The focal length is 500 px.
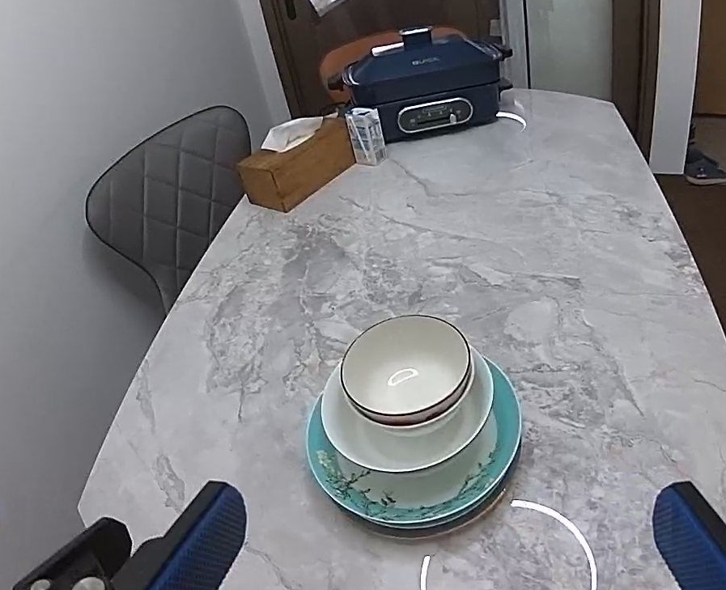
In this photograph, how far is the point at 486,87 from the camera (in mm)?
957

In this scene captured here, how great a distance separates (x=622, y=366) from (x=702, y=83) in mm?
3017

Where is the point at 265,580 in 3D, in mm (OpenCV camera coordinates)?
(-104, 269, 418)

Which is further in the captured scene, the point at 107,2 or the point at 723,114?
the point at 723,114

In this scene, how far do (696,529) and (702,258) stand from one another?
1970 millimetres

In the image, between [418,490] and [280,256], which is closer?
[418,490]

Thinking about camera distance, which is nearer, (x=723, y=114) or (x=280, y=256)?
(x=280, y=256)

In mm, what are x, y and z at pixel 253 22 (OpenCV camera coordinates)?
(-508, -1167, 1879)

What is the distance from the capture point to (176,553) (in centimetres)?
9.0

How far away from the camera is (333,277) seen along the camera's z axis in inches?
29.02

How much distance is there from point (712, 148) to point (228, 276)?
2.681 meters

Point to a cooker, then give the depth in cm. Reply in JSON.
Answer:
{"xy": [426, 95], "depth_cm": 95.5}

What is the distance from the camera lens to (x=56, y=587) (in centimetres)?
10.7

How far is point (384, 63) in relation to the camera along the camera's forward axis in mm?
958

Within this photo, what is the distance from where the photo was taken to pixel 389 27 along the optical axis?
194.9cm

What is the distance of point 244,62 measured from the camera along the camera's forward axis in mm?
1924

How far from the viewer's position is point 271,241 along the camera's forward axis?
0.857 meters

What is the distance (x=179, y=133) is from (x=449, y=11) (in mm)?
1235
